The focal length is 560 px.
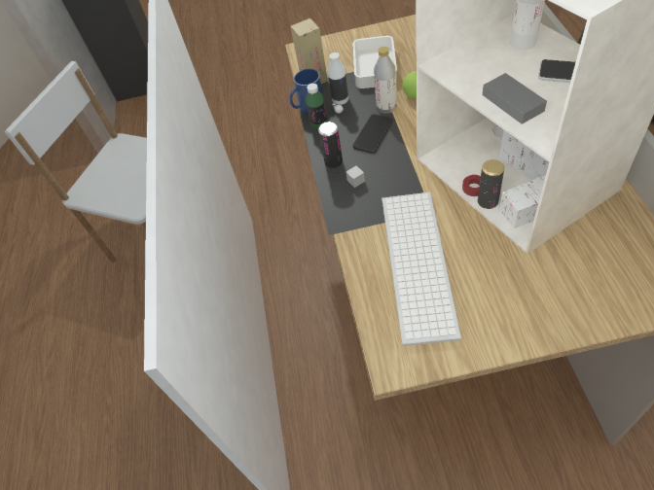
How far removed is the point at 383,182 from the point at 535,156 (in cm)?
39.7

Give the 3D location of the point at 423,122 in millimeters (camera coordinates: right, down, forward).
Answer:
(257, -327, 1484)

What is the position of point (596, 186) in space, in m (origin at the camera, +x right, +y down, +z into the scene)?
(0.633, -0.138, 1.317)

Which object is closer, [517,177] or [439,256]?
[439,256]

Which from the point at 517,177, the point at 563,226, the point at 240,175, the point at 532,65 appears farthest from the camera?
the point at 240,175

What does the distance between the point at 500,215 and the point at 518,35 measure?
0.430 m

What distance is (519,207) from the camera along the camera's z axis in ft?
4.407

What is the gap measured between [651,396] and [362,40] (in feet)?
4.614

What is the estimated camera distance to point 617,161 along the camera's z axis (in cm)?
129.3

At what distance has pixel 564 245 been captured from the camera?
1354mm

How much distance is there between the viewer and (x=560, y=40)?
1318 millimetres

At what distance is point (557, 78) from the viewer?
4.033ft

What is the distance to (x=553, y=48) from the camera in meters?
1.304

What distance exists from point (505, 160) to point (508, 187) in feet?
0.297

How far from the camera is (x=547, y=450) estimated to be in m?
1.935

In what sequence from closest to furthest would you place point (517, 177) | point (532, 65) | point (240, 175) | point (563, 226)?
point (532, 65) < point (563, 226) < point (517, 177) < point (240, 175)

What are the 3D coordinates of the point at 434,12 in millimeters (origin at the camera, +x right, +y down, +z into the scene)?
(240, -520, 1246)

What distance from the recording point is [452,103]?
1501 mm

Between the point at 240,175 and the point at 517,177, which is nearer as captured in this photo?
the point at 517,177

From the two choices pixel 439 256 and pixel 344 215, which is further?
pixel 344 215

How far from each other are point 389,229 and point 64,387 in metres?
1.666

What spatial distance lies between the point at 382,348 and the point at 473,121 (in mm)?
750

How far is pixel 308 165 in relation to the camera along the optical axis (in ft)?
9.524
